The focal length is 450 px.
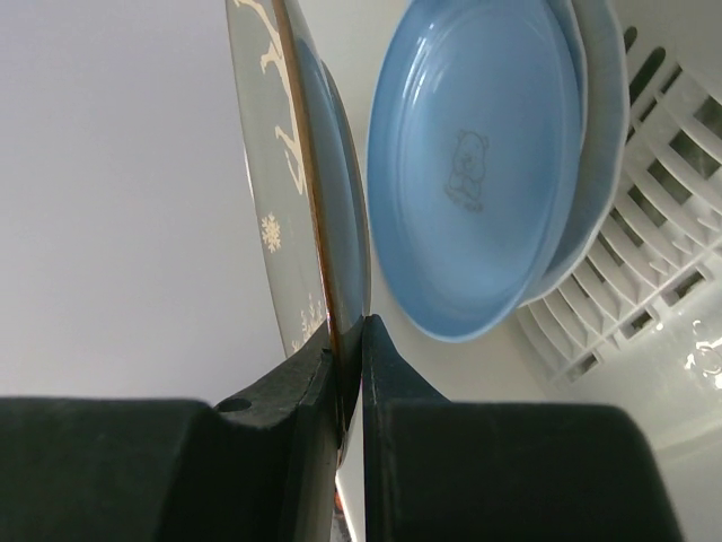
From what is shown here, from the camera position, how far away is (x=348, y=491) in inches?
9.26

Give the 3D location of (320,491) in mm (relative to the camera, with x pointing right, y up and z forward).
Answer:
(-10, -44, 87)

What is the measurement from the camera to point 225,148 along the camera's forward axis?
49.3 centimetres

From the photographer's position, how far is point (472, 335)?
0.721ft

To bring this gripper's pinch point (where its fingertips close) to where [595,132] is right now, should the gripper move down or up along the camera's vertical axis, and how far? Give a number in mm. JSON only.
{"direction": "up", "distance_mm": 73}

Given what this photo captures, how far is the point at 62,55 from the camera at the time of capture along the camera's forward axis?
0.360 metres

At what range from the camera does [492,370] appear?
0.293m

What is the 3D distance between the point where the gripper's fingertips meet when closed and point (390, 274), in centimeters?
16.4

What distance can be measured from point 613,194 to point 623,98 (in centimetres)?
3.7

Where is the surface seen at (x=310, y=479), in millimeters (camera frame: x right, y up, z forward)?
(-10, -35, 72)

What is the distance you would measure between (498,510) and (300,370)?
0.225ft

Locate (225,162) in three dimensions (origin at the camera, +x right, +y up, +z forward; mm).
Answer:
(-166, 123, 507)

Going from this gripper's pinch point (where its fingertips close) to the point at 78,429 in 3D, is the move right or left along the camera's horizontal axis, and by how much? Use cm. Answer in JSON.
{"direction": "left", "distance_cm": 1.6}

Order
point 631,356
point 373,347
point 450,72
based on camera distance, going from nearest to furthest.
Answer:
point 373,347, point 631,356, point 450,72

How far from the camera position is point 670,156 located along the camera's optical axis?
0.190 meters

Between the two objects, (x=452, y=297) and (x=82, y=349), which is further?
(x=82, y=349)

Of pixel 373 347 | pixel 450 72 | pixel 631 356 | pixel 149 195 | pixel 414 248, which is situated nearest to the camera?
pixel 373 347

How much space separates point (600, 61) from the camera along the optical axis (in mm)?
172

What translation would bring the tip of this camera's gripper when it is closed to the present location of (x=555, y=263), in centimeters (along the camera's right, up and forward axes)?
(9.2, 2.1, 5.7)

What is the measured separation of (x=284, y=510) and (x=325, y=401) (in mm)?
28

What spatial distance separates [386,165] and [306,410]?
268 mm

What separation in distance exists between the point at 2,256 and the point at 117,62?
27.4 centimetres

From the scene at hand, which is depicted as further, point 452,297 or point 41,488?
point 452,297

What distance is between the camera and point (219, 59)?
41.1 centimetres

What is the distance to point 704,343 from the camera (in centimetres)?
19.2

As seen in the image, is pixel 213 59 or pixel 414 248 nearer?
pixel 414 248
